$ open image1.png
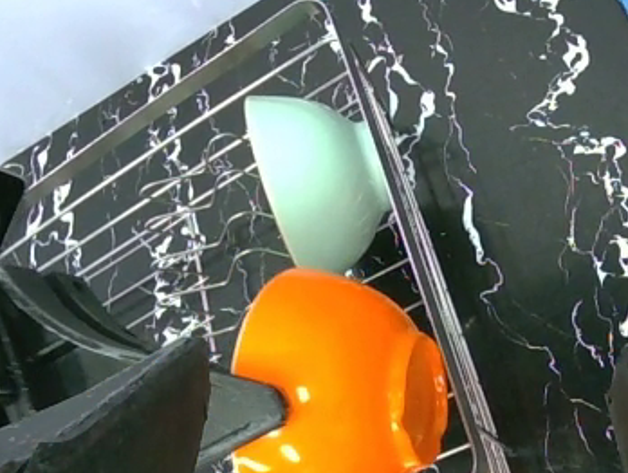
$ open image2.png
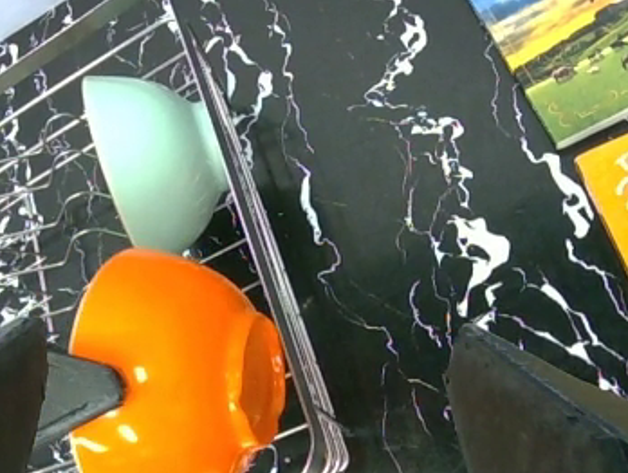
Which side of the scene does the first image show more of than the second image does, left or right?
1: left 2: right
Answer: 1
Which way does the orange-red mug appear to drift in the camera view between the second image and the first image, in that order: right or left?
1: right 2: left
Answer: 1
